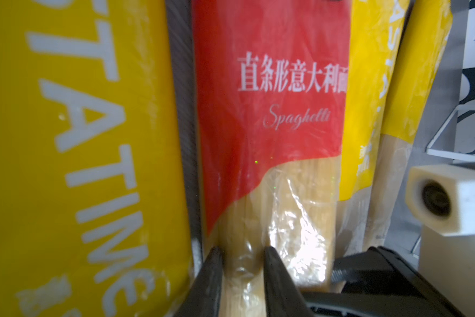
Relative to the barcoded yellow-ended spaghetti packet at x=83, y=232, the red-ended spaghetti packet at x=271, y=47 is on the right in the image.
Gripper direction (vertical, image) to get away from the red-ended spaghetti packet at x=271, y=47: down.
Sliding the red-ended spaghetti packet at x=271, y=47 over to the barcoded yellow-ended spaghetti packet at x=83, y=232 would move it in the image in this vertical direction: down.
